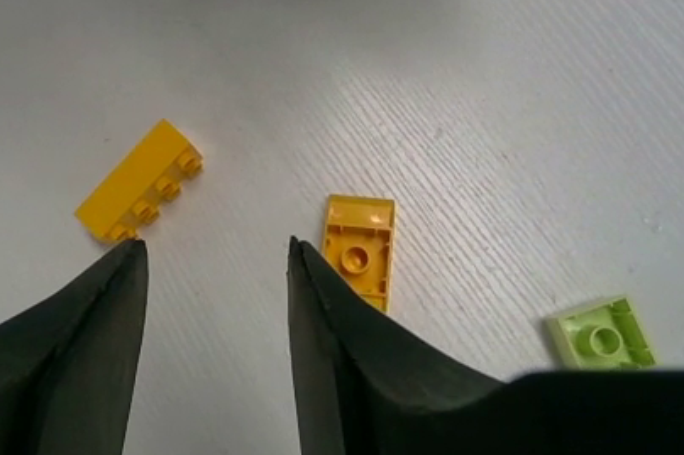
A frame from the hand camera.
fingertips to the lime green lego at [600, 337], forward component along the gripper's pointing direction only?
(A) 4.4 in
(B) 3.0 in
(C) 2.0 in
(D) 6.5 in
C

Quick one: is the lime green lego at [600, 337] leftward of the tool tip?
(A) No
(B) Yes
A

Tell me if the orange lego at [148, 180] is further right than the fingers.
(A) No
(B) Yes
A

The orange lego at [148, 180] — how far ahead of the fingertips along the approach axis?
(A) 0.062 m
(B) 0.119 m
B

